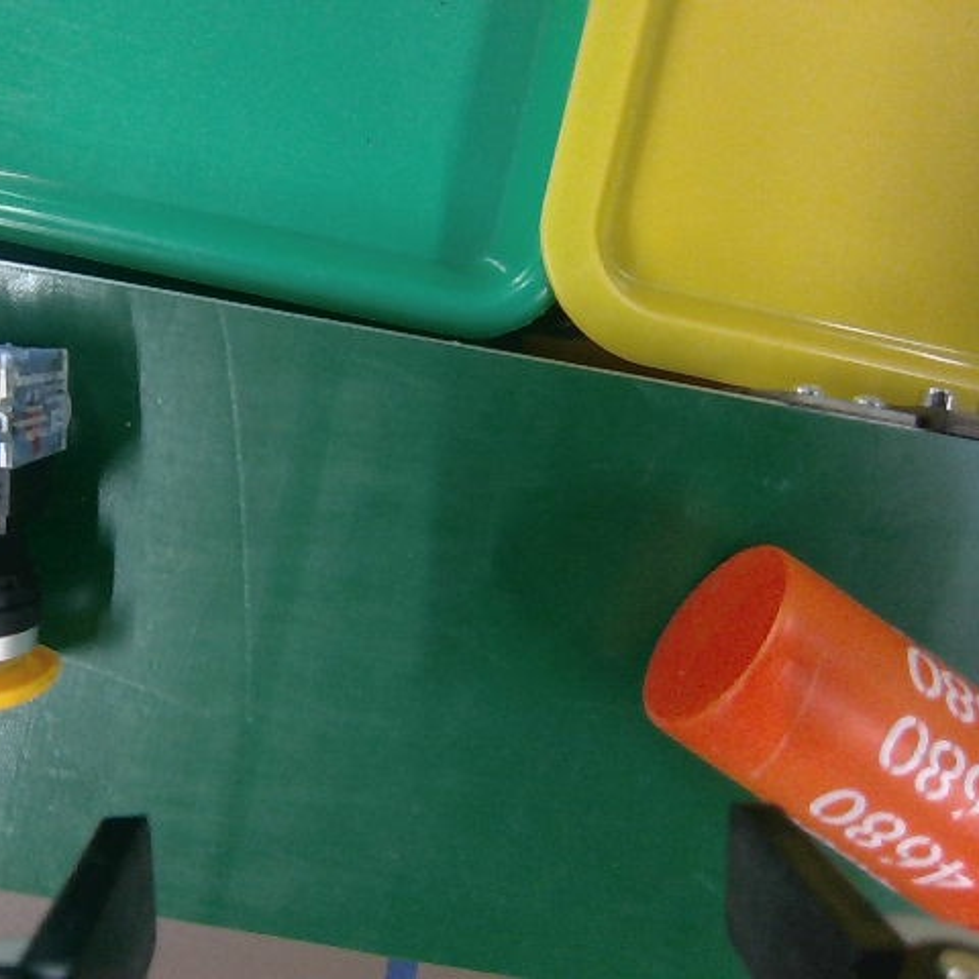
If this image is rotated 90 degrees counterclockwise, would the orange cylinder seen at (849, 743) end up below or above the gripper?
above
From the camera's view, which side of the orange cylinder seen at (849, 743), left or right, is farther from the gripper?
right
